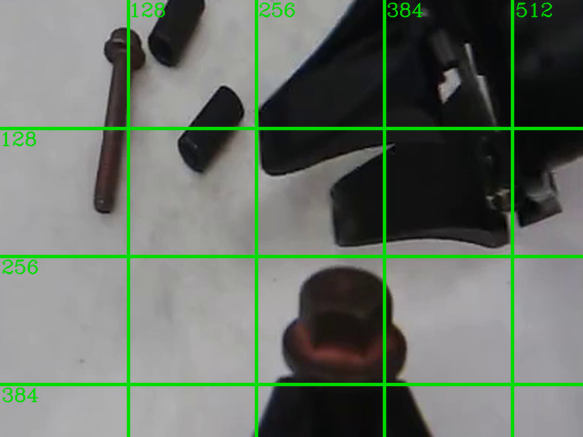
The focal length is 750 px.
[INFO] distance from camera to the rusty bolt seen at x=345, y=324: 10.2 centimetres
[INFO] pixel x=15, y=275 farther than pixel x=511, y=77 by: 8.3 centimetres
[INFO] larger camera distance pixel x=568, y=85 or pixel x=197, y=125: Pixel x=197, y=125
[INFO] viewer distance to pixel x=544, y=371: 31.5 centimetres
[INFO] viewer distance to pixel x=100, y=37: 34.2 centimetres
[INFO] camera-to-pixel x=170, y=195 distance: 31.6 centimetres
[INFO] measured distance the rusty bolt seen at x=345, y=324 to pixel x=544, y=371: 24.1 centimetres
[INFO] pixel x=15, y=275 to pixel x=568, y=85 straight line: 20.8 centimetres
